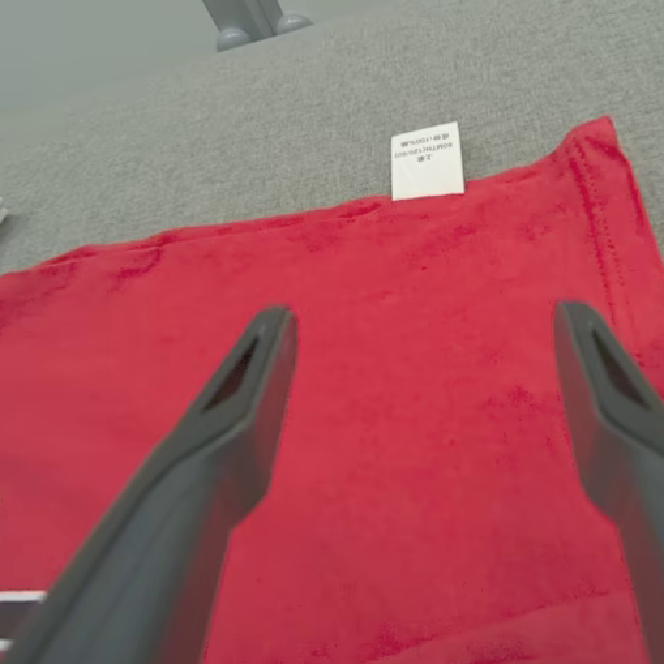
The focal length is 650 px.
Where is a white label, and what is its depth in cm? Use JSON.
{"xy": [425, 161], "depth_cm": 23.8}
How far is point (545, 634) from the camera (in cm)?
14.0
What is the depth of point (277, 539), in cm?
17.3
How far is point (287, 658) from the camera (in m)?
0.155
